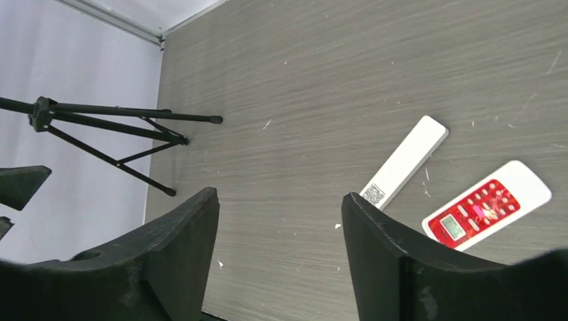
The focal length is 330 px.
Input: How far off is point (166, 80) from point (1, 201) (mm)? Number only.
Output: 583
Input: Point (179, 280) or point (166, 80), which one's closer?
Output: point (179, 280)
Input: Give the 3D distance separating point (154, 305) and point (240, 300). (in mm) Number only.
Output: 588
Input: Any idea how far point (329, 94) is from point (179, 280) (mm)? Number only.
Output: 494
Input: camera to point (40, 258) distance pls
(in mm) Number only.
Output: 756
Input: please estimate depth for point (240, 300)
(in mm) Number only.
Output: 613
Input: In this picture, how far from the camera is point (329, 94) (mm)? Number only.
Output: 551
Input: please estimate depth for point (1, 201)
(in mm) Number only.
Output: 396
